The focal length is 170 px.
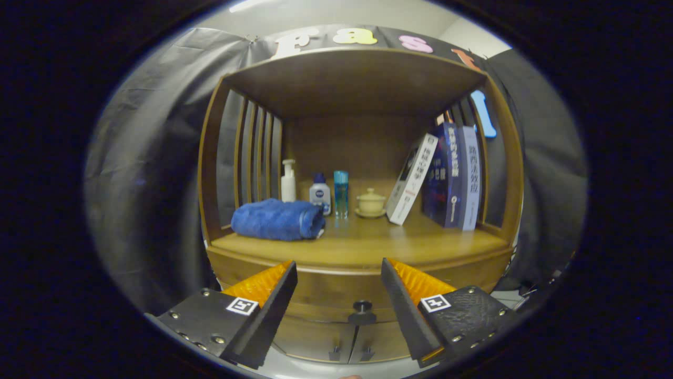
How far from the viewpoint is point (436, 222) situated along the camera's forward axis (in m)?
0.37

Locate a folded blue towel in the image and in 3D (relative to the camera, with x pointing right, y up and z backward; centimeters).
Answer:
(279, 219), at (-10.2, -4.5, -27.3)

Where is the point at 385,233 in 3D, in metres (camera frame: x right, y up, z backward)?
(0.089, -0.083, -0.324)

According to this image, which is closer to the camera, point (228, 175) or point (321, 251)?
point (321, 251)

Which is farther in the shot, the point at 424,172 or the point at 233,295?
the point at 424,172

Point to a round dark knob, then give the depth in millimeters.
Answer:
[362, 307], 184 millimeters

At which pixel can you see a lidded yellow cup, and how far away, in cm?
(370, 202), 43.1 cm

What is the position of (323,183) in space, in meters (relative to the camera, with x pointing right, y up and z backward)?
(-0.047, 0.040, -0.483)

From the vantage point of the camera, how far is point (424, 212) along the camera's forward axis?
0.47 m

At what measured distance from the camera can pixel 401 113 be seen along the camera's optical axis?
0.48m

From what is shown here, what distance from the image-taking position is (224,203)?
57.2 centimetres

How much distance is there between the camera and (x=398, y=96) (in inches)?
14.05

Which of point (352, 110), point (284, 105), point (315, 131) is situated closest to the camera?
point (284, 105)

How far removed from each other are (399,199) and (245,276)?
14.00 inches

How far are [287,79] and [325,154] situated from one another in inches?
12.04

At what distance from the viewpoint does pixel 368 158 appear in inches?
20.78

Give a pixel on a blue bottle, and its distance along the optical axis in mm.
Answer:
[340, 194], 465 mm

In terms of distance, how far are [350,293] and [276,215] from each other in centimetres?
18.8

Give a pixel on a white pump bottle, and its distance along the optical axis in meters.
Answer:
(288,181), 0.472 meters

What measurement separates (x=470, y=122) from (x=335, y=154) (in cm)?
41.3

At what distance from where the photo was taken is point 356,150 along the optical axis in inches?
20.83

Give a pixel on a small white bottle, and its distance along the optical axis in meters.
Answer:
[319, 194], 0.481 meters

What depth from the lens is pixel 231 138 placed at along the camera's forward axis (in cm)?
57.0
